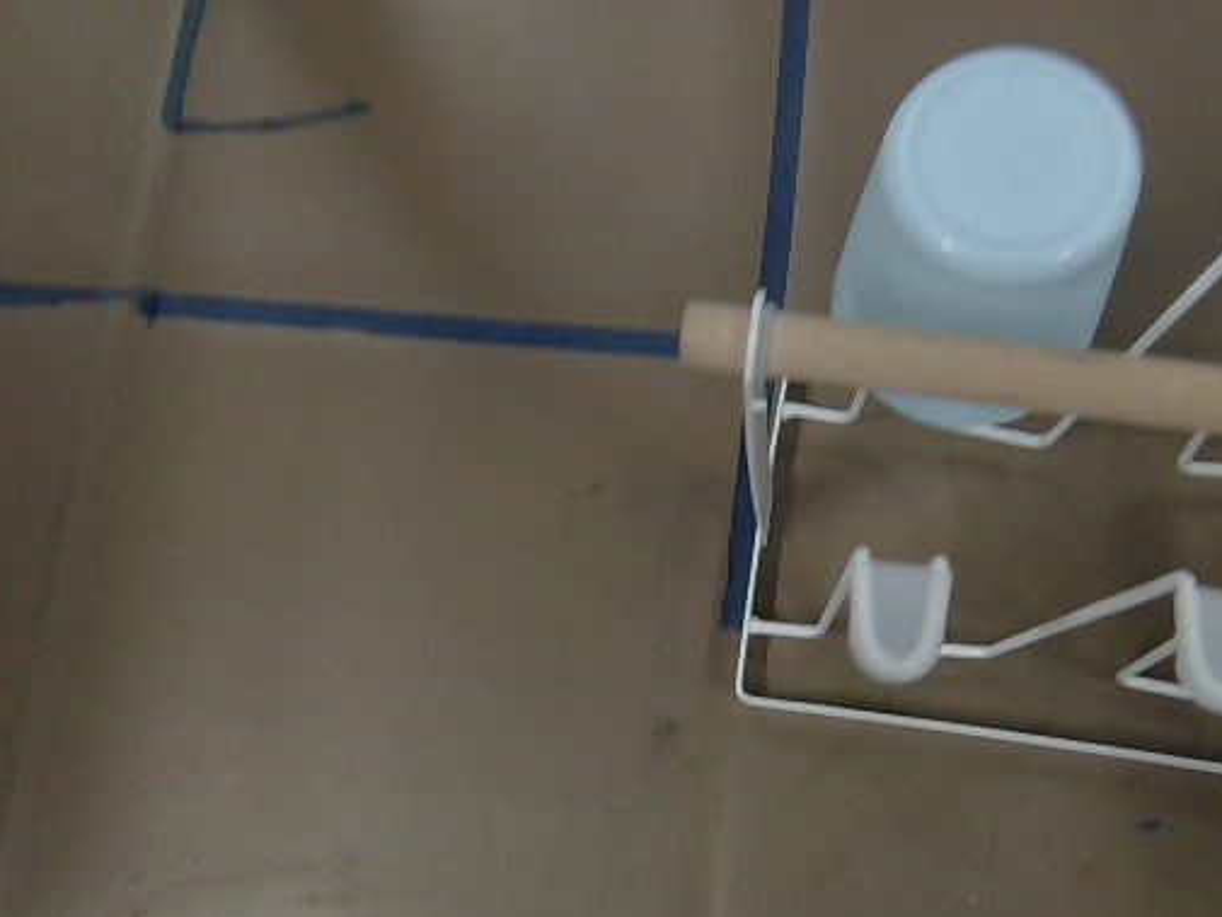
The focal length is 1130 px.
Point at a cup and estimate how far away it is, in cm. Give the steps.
Location: (1000, 194)
Opposite edges: (875, 164), (1126, 236)
Size in pixels = √((1126 - 875)² + (236 - 164)²) = 261 px
True size ≈ 5.7 cm
Depth = focal length · true size / size in pixels = 1130 · 5.7 / 261 = 24.7 cm
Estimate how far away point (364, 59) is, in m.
0.44
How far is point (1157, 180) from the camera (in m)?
0.41
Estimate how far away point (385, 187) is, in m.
0.43
